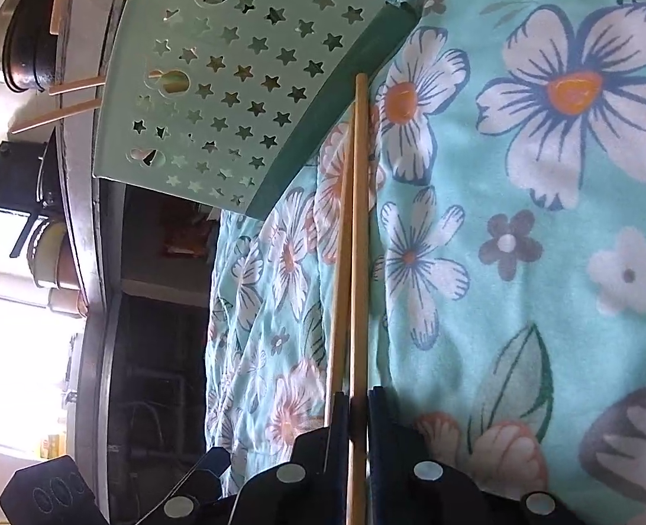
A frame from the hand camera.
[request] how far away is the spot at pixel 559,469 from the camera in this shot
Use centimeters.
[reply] About 5.6 centimetres from the camera.
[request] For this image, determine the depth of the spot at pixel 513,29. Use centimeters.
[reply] I'd say 8.5 centimetres.
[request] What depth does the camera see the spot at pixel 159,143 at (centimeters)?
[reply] The camera is 20.6 centimetres from the spot at pixel 159,143.
